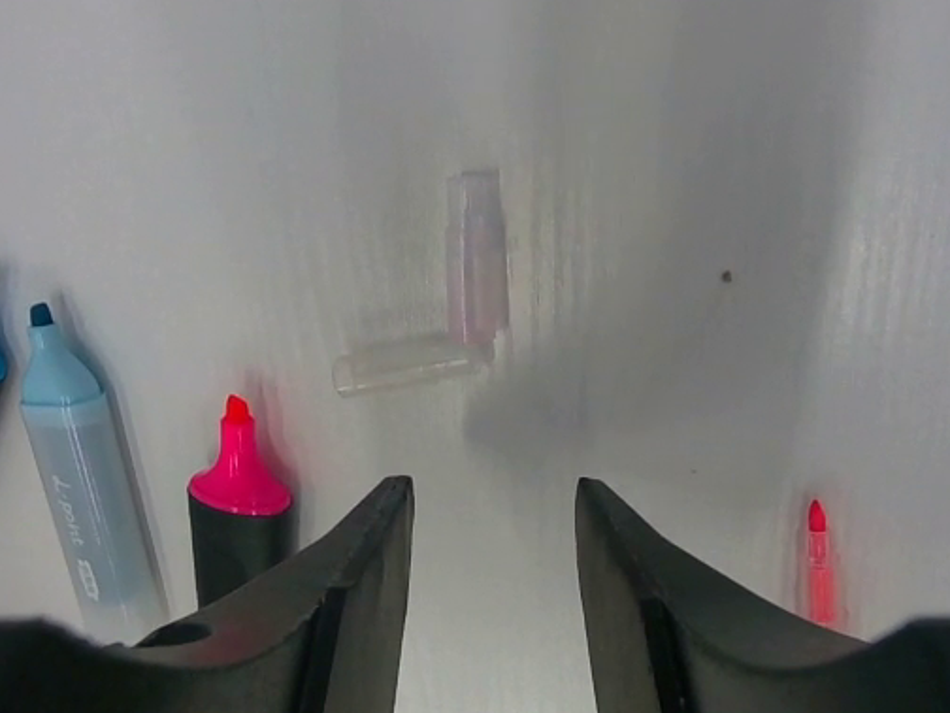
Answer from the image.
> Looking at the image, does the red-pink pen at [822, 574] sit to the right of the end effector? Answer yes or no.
yes
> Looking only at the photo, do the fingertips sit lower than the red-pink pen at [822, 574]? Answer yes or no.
no
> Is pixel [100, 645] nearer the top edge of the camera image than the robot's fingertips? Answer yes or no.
no
